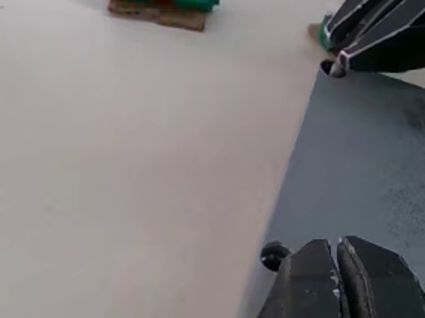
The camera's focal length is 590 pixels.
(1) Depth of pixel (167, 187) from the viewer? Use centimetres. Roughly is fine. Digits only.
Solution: 20
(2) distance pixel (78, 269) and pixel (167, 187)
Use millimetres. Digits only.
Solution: 42
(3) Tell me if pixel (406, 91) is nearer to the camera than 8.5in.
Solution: yes
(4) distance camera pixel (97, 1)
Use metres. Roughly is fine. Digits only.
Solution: 0.27
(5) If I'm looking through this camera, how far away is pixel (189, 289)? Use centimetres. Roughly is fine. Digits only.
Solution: 18
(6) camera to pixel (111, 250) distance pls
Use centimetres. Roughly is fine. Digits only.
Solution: 18
